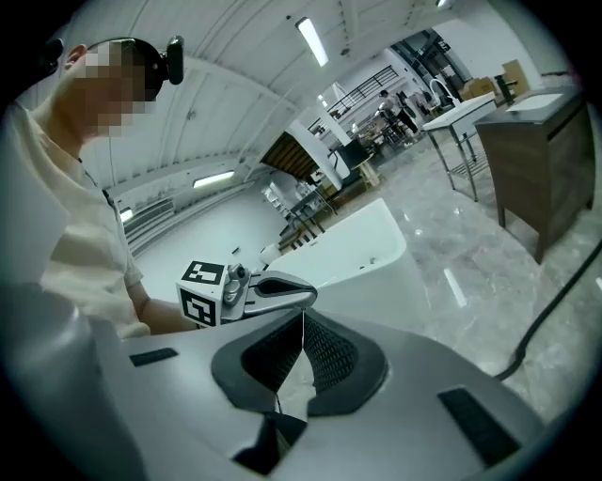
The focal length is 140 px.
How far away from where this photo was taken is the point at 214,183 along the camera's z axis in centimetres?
344.4

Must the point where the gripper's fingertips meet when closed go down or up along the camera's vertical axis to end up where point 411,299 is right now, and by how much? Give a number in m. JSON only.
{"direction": "down", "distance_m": 0.242}

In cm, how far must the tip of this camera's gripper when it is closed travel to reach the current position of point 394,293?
67.5

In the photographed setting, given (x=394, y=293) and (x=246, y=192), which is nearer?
(x=394, y=293)

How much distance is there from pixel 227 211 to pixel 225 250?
1301mm

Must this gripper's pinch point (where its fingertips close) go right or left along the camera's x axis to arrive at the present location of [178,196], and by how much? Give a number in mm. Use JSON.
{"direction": "left", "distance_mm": 2842}

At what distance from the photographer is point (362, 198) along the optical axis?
10.124 feet

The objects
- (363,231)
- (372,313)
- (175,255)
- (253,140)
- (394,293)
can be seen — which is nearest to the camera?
(394,293)

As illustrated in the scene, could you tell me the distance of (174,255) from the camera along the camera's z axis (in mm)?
2604

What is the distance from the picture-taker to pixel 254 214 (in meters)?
4.906

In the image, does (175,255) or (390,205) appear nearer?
(390,205)

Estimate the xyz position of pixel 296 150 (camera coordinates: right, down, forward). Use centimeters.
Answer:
(-19.7, -310.0, 445.9)

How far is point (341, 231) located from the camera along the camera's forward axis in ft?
4.008

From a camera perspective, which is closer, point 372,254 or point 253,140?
point 372,254

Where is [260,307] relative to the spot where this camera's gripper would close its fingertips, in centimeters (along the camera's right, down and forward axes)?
(-4.9, 3.7, 6.7)

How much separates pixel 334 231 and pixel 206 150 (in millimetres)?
2973

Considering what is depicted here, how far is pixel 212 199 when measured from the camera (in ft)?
11.508

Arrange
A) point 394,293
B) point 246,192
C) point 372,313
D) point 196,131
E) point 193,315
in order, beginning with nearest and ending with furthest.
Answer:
point 193,315 → point 394,293 → point 372,313 → point 196,131 → point 246,192

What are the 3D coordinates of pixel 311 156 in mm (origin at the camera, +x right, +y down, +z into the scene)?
(261, -2328, 3618)

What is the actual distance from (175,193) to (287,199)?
13.443 feet

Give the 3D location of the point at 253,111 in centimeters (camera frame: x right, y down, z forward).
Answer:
(-98.1, -258.4, 218.4)

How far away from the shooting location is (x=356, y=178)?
3.632m

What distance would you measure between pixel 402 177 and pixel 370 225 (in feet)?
7.668

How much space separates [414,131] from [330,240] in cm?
491.0

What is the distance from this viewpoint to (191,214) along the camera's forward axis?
121.39 inches

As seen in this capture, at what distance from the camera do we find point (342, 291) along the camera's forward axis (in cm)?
66.9

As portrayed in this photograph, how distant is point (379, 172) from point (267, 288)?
3.984m
